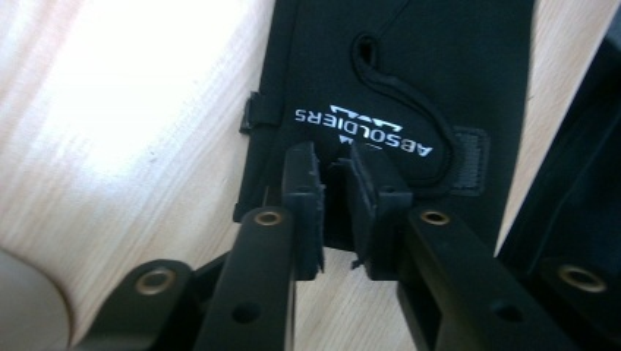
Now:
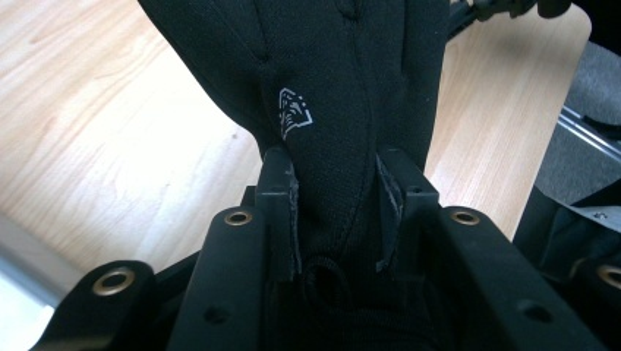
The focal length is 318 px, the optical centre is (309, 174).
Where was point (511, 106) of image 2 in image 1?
out of view
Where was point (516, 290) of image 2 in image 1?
on the gripper
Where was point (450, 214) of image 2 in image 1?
on the gripper
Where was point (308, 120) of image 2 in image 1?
moved
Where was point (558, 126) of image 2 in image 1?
out of view
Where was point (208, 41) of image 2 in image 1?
moved
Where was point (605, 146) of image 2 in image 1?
out of view
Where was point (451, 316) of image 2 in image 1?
on the gripper
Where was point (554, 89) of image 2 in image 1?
out of view
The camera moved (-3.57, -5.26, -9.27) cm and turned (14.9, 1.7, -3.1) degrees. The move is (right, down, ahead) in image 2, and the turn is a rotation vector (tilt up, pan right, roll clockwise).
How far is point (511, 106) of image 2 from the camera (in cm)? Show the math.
Match in image 1: out of view, so can't triangulate
Estimated depth ≈ 29.7 cm
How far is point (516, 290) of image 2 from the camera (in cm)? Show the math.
Match in image 1: it moves with the camera, so can't triangulate
Estimated depth ≈ 5.4 cm
